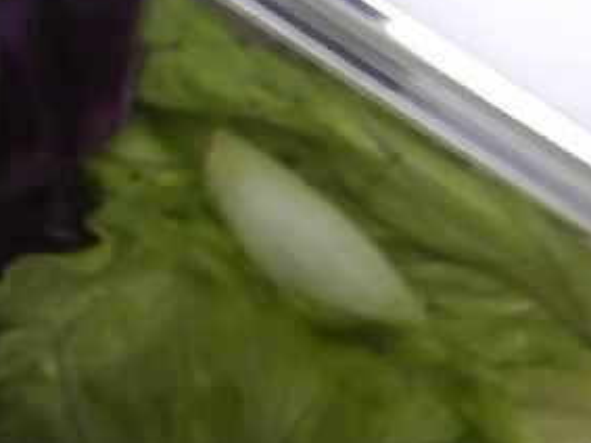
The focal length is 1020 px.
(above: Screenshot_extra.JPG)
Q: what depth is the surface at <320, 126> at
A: The surface at <320, 126> sits about 4.5 inches away.
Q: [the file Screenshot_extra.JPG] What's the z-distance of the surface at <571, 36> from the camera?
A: I'd estimate 5.6 inches.
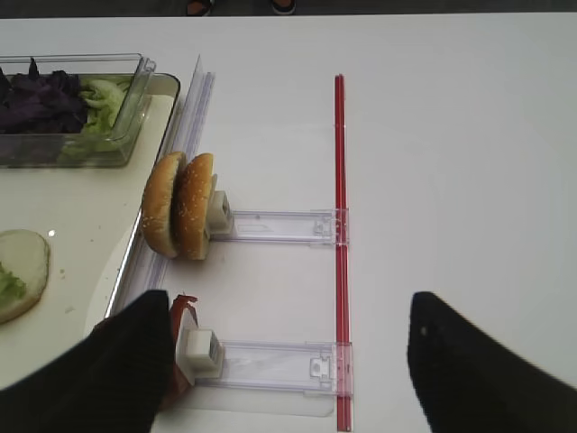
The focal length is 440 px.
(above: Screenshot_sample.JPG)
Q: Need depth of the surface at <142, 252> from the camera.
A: Close to 15.9 inches.
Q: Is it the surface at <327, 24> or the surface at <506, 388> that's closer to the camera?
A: The closer one is the surface at <506, 388>.
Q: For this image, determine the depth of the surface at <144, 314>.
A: That's 4.0 inches.
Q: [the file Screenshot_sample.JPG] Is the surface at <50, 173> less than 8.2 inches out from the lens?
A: no
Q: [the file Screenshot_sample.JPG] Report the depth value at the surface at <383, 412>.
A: I'd say 12.4 inches.
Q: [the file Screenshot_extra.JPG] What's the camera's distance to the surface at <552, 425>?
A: The depth is 5.0 inches.
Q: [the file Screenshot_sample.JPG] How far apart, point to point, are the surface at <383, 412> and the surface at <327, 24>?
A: About 19.8 inches, straight-line.
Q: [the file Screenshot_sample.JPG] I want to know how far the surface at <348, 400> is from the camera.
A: The camera is 12.7 inches from the surface at <348, 400>.
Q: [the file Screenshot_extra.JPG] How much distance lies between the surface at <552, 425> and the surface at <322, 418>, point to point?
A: roughly 1.2 inches
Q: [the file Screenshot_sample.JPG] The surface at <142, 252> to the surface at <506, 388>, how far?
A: It comes to 14.6 inches.
